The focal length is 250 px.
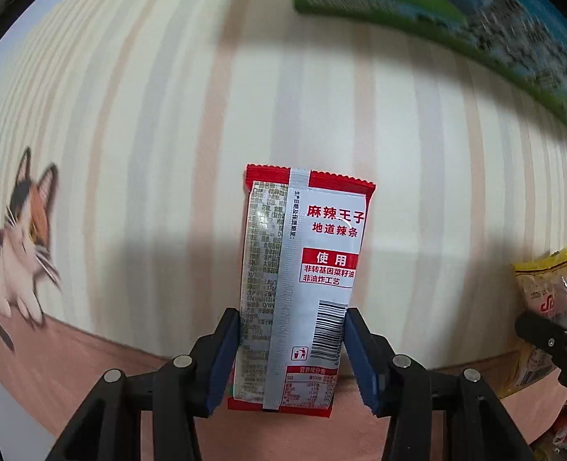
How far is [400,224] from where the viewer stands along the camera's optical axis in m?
0.11

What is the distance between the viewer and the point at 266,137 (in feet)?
0.34

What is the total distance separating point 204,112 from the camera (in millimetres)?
104

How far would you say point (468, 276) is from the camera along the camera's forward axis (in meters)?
0.11

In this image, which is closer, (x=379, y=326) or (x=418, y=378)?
(x=418, y=378)

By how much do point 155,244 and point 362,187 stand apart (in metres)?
0.10

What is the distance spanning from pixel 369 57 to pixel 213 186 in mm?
103

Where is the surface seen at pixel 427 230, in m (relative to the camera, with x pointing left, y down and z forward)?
(-0.070, -0.001, 0.106)

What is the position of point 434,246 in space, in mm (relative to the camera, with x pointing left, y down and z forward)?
(-74, 7, 106)

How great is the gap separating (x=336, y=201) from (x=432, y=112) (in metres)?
0.07

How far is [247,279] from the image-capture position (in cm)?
10.6

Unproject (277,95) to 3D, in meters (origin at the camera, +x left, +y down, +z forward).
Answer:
(0.003, -0.063, 0.104)

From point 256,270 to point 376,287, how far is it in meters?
0.06

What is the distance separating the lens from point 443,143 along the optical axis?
0.10 m

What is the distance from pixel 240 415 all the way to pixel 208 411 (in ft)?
0.25

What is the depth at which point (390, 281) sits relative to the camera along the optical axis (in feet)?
0.35

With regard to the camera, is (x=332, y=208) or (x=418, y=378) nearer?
(x=418, y=378)

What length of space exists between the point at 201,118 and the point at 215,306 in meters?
0.09

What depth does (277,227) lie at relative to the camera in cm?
10.4

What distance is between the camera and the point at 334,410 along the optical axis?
113 mm
